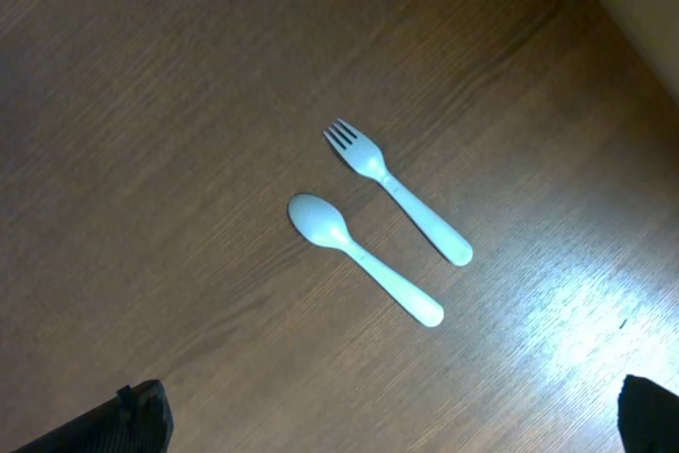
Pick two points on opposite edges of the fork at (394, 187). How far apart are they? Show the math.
Physical size ≈ 16.0 cm
Edges: (332, 125), (468, 262)
Size in the image = √((468 - 332)² + (262 - 125)²) = 193 px
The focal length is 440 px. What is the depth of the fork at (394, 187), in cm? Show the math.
Distance from the camera = focal length × physical size / size in the image = 440 × 16.0 / 193 = 36.5 cm
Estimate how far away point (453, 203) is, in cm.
37.4
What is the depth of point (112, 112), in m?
0.34
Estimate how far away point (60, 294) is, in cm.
34.6
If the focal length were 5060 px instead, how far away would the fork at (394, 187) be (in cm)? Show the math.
Distance from the camera = focal length × physical size / size in the image = 5060 × 16.0 / 193 = 419.5 cm
